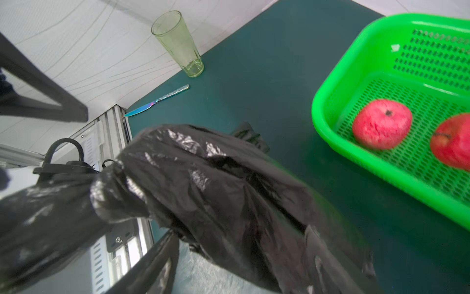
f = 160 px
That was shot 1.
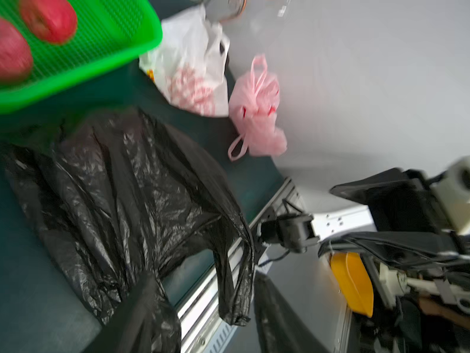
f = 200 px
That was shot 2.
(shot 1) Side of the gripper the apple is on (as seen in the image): right
